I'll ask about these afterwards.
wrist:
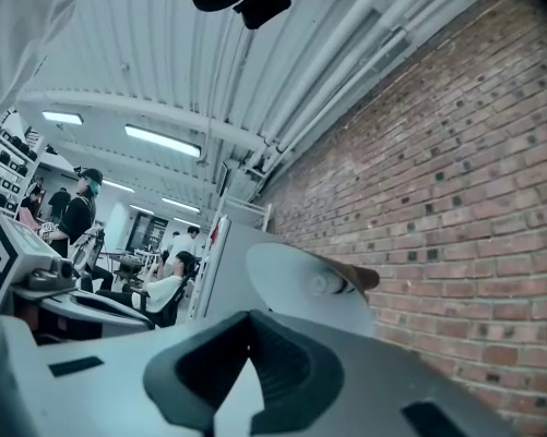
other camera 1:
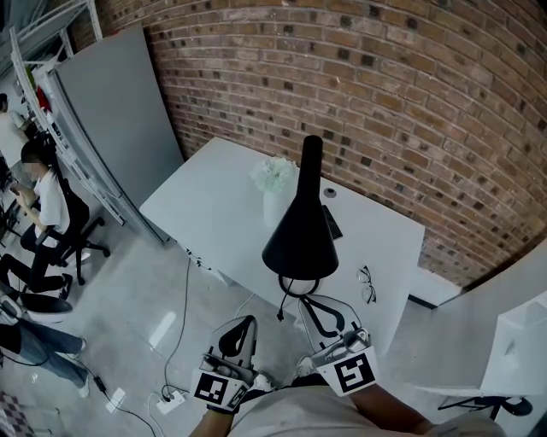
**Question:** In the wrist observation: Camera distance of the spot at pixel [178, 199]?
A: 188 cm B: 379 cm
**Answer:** B

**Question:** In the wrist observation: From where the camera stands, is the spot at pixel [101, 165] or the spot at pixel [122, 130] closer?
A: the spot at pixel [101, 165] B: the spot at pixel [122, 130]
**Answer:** B

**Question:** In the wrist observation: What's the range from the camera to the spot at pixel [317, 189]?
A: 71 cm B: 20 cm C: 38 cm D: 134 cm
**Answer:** D

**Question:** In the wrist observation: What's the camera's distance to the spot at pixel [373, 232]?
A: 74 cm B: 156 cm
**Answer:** A

